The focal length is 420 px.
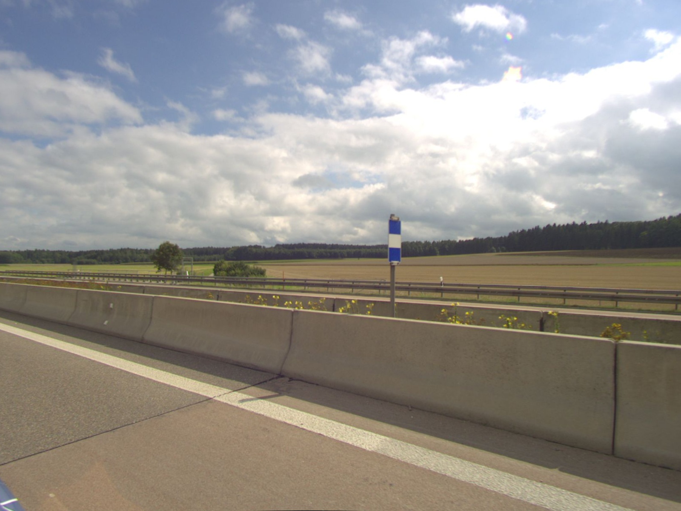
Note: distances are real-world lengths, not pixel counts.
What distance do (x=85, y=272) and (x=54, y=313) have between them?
5019 cm

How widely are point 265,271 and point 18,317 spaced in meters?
58.6

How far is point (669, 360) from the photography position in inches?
130

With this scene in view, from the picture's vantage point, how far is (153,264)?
248 feet

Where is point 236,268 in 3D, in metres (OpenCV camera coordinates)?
(-18.79, 2.30, 75.54)

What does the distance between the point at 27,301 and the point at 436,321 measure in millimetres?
11503

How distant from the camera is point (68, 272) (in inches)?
2237

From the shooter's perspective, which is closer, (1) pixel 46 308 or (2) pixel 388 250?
(2) pixel 388 250

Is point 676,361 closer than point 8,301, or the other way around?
point 676,361

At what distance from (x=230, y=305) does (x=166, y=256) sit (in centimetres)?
7421

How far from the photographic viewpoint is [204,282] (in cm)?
3594

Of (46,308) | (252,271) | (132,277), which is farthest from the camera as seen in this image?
(252,271)

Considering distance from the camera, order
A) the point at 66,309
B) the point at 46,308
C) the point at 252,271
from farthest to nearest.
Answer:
the point at 252,271, the point at 46,308, the point at 66,309

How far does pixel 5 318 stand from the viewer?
10896 mm

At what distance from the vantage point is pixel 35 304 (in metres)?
11.1

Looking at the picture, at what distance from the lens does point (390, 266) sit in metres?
5.55

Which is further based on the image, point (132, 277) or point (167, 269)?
point (167, 269)

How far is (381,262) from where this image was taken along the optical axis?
5521 millimetres

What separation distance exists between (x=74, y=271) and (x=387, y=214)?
62.0m

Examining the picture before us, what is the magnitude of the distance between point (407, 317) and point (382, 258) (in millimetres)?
1835

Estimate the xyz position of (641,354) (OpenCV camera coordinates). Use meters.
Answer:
(2.29, 0.73, 3.41)

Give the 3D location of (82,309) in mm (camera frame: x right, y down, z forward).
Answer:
(-5886, 1199, 9324)

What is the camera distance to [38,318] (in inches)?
416
